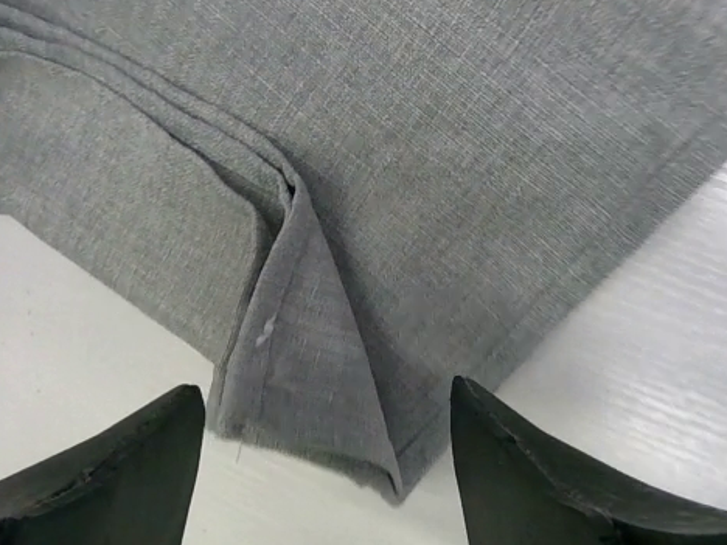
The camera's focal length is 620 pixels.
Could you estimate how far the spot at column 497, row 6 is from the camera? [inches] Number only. 6.9
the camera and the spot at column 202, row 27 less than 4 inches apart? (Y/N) N.
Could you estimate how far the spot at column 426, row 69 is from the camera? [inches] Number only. 7.3
